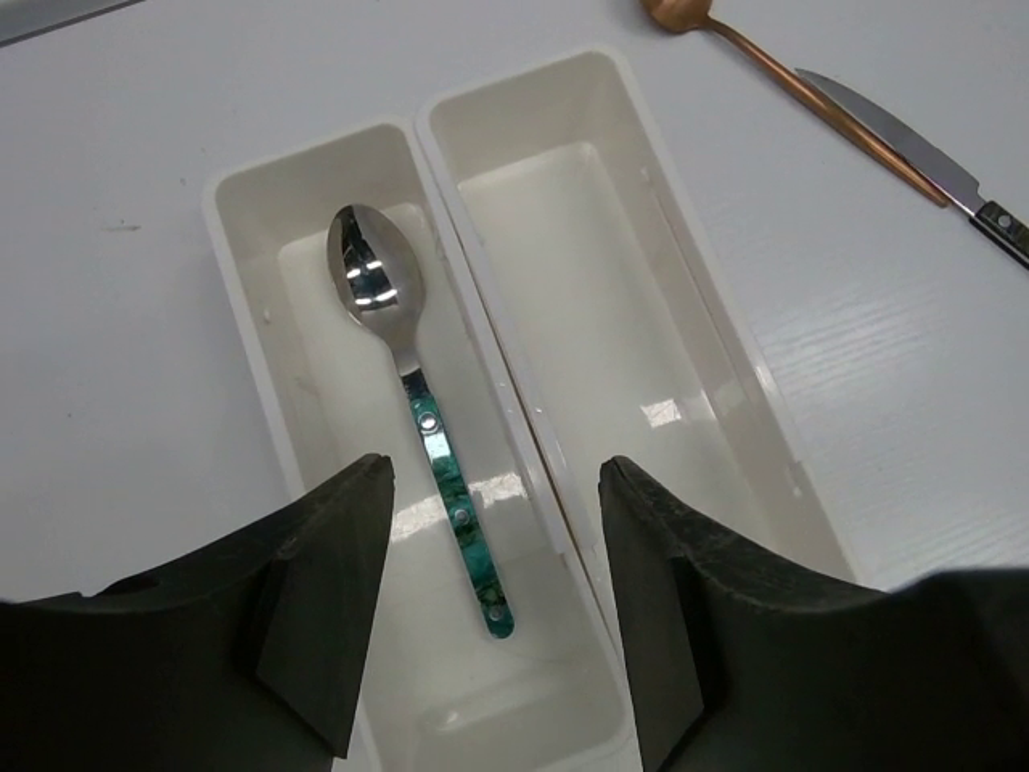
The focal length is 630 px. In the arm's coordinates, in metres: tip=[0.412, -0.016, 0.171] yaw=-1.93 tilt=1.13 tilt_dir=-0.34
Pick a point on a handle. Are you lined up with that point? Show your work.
Handle: at (426, 417)
Where the gripper would land if lowered straight down: (520, 505)
Gap right in the picture ~ -0.043 m
Gap up in the picture ~ 0.040 m
Picture right, in the arm's axes = (cos(yaw), sin(yaw)) = (cos(-1.93), sin(-1.93)) = (-0.352, -0.936)
Picture up, in the arm's axes = (-sin(yaw), cos(yaw)) = (0.936, -0.352)
Move = gap right * picture right + gap up * picture up = -0.043 * (-0.352, -0.936) + 0.040 * (0.936, -0.352) = (0.053, 0.026) m
Goal = tip + move = (0.412, -0.016) + (0.053, 0.026) = (0.465, 0.010) m
Distance to move = sqrt(0.053**2 + 0.026**2) = 0.059 m
Lined up (within 0.02 m)? 0.059 >= 0.02, so no
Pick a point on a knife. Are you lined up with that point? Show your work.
Knife: at (944, 172)
Where the gripper would land if lowered straight down: (520, 505)
Gap right in the picture ~ 0.222 m
Gap up in the picture ~ 0.168 m
Picture right, in the arm's axes = (cos(yaw), sin(yaw)) = (cos(-1.93), sin(-1.93)) = (-0.352, -0.936)
Picture up, in the arm's axes = (-sin(yaw), cos(yaw)) = (0.936, -0.352)
Move = gap right * picture right + gap up * picture up = 0.222 * (-0.352, -0.936) + 0.168 * (0.936, -0.352) = (0.079, -0.267) m
Goal = tip + move = (0.412, -0.016) + (0.079, -0.267) = (0.491, -0.283) m
Distance to move = sqrt(0.079**2 + (-0.267)**2) = 0.278 m
Lined up (within 0.02 m)? 0.278 >= 0.02, so no
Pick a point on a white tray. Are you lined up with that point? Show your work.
White tray: at (631, 354)
Where the gripper would land if lowered straight down: (520, 505)
Gap right in the picture ~ 0.054 m
Gap up in the picture ~ 0.072 m
Picture right, in the arm's axes = (cos(yaw), sin(yaw)) = (cos(-1.93), sin(-1.93)) = (-0.352, -0.936)
Picture up, in the arm's axes = (-sin(yaw), cos(yaw)) = (0.936, -0.352)
Move = gap right * picture right + gap up * picture up = 0.054 * (-0.352, -0.936) + 0.072 * (0.936, -0.352) = (0.048, -0.076) m
Goal = tip + move = (0.412, -0.016) + (0.048, -0.076) = (0.460, -0.092) m
Distance to move = sqrt(0.048**2 + (-0.076)**2) = 0.090 m
Lined up (within 0.02 m)? 0.090 >= 0.02, so no
